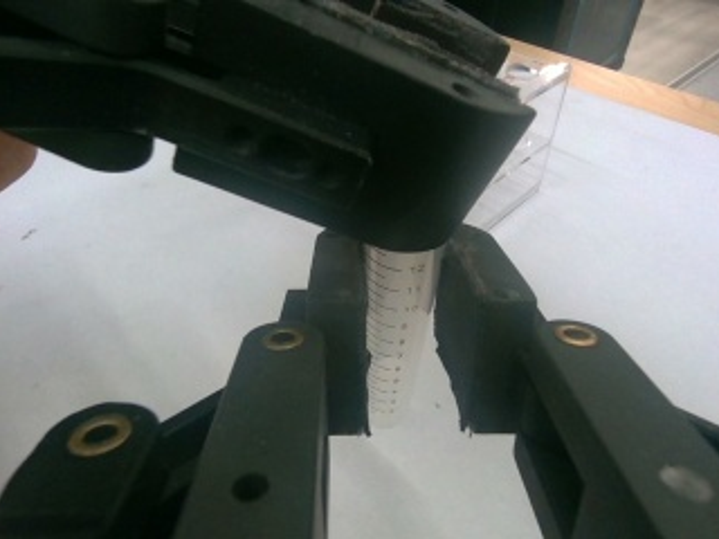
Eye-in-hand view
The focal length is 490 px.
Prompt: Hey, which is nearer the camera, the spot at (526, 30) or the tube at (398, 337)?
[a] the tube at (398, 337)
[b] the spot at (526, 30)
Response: [a] the tube at (398, 337)

